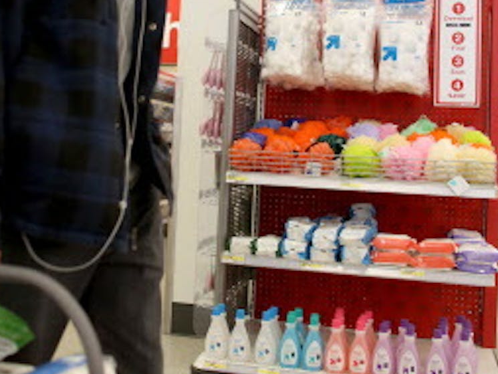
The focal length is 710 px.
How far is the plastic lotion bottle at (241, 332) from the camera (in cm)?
282.6
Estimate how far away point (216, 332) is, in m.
2.869
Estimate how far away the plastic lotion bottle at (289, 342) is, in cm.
278.1
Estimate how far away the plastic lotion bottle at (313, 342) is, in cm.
276.8
